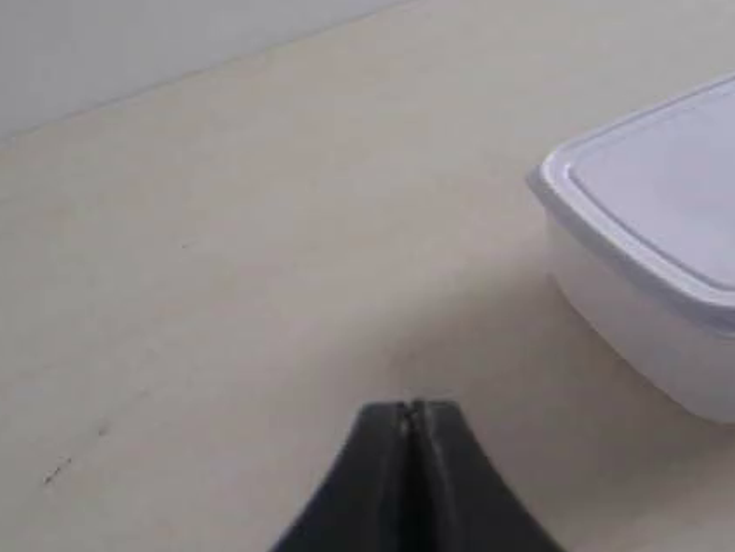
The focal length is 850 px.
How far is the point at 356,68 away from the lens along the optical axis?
0.619m

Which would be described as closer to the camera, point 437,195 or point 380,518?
point 380,518

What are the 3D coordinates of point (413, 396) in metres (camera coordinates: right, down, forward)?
(0.019, 0.050, 0.357)

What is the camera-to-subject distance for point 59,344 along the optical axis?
432 mm

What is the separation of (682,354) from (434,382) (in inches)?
4.02

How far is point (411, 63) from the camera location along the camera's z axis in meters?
0.609

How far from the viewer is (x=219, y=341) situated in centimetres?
41.0

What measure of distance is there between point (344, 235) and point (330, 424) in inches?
5.22

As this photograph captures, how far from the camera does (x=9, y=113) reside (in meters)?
0.630

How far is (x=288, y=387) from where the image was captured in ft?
1.234

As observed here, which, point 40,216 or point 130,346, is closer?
point 130,346

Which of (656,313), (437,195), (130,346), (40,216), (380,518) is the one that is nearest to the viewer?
(380,518)

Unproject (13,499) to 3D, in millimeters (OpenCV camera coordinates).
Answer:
(-143, 90, 359)

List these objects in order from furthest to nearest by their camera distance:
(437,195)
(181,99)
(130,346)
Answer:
(181,99) > (437,195) > (130,346)

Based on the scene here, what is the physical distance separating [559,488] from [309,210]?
0.232 meters

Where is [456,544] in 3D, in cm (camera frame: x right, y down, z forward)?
(0.8, 2.5, 8.2)

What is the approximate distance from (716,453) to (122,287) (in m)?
0.303

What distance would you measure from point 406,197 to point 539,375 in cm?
15.8

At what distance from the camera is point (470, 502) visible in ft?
0.290

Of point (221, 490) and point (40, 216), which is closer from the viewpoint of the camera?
point (221, 490)

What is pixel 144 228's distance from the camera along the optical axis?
0.502 m

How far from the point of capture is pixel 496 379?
0.355m

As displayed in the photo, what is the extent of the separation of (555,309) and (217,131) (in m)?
0.298
